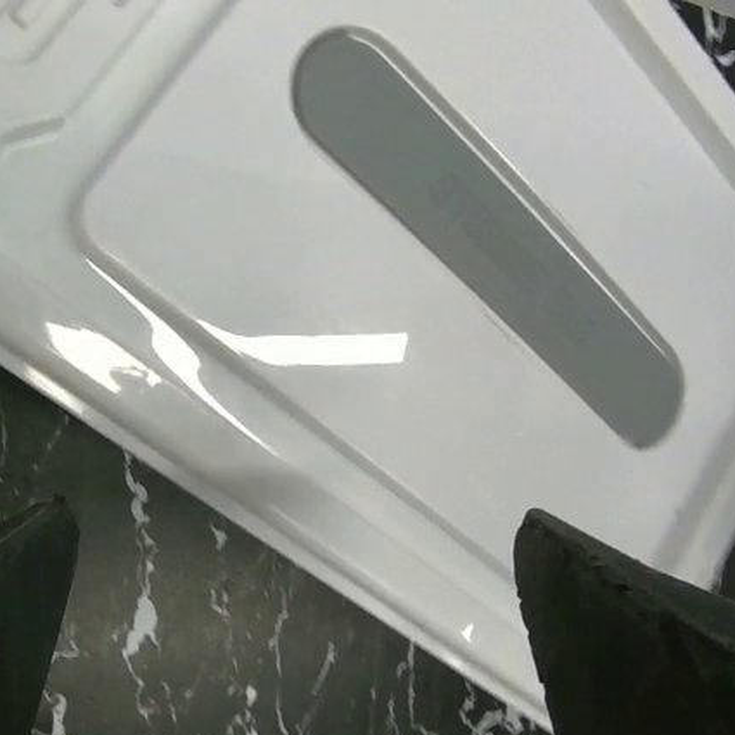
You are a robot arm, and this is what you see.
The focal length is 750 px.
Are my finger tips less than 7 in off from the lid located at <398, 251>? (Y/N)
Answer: Y
